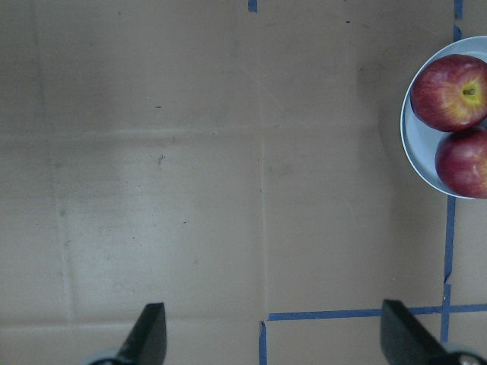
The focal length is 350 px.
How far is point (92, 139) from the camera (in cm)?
41.5
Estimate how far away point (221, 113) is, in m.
0.41
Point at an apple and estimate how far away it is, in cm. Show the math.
Position in the image: (449, 91)
Endpoints: (448, 55), (448, 131)
Span in the image = 131 - 55 = 76 px
Real span ≈ 7.7 cm
Depth = focal length · real span / span in the image = 350 · 7.7 / 76 = 35.5 cm
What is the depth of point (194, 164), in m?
0.42
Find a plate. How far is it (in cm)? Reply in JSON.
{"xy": [420, 138], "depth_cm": 41.0}
